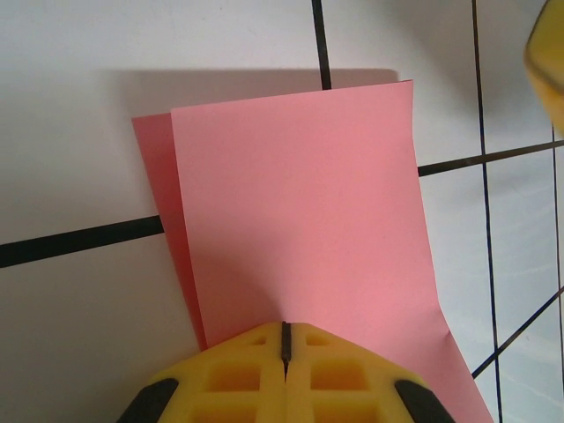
the point at (431, 18) z distance from camera = 4.9 inches
the point at (501, 226) distance from viewpoint = 6.5 inches
sensor-to-point at (422, 191) distance = 4.9 inches
the point at (515, 91) camera depth = 6.7 inches
distance camera to the point at (81, 41) = 2.4 inches
depth to the point at (540, 383) = 8.0 inches
